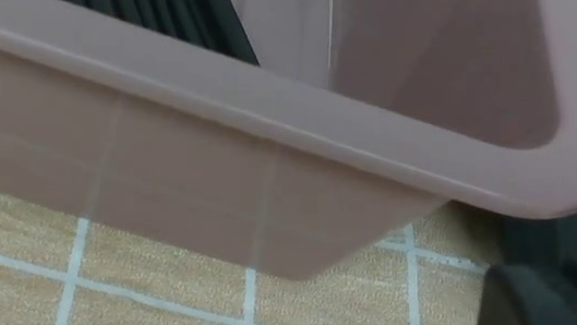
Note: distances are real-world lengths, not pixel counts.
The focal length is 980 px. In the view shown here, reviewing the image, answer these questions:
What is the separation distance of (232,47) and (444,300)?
10.0cm

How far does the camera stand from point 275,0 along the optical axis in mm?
353

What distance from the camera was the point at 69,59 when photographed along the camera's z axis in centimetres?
17.1

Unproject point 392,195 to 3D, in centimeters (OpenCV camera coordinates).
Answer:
(2.2, 0.7, 21.5)

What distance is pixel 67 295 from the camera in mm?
243

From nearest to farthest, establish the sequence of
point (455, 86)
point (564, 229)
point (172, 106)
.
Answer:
point (172, 106) → point (455, 86) → point (564, 229)

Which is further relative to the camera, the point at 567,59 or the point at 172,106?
the point at 567,59

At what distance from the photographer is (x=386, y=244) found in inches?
11.77

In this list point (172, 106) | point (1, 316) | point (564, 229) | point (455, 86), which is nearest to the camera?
point (172, 106)

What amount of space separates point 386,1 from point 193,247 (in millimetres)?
119

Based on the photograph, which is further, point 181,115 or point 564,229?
point 564,229

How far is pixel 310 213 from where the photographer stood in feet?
0.759

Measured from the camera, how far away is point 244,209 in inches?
9.24

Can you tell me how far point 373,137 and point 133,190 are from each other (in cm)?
7.3

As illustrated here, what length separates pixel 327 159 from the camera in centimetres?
20.3

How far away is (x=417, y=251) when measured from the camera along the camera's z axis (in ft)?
0.990

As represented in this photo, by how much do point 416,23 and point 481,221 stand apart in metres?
0.066

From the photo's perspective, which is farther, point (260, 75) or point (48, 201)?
point (48, 201)

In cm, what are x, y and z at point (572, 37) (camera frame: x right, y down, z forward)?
(6.7, -3.0, 24.4)

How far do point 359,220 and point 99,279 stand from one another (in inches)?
2.70

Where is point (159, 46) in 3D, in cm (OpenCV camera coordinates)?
(-2.3, -2.1, 17.9)

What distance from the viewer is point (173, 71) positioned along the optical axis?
17.7cm

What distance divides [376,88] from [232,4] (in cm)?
5.8
